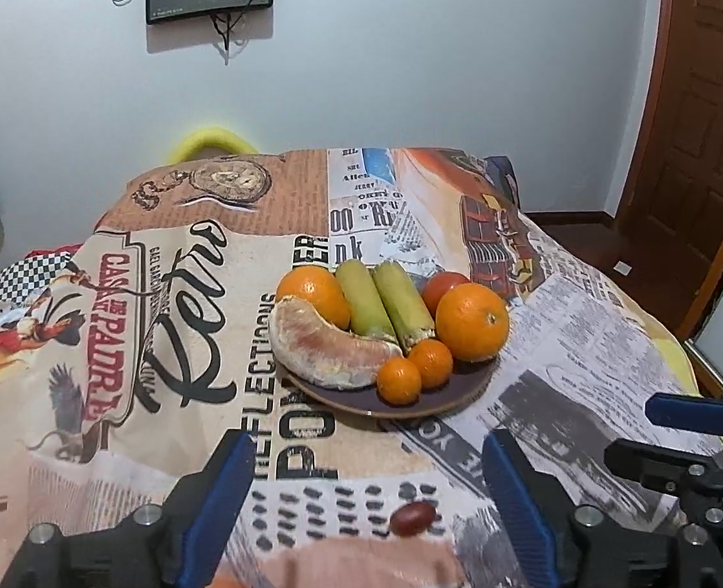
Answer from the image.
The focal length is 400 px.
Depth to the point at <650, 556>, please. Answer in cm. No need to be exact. 5
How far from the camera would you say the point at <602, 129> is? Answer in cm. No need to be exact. 170
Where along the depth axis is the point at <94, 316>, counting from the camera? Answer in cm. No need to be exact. 32
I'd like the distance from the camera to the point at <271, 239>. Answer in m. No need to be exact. 0.49
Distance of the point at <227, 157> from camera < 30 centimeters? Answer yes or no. No
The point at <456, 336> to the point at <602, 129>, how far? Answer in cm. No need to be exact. 206
